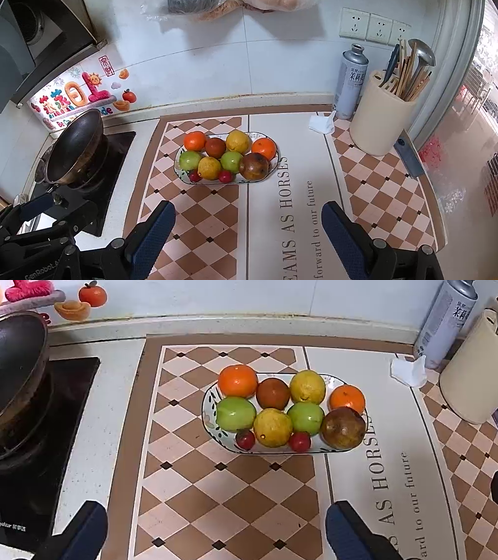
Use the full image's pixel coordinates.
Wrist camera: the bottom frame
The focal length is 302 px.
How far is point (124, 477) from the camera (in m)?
0.453
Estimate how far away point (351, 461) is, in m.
0.456
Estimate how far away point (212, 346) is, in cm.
61.1
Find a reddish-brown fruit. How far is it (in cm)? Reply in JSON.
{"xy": [272, 393], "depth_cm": 46.7}
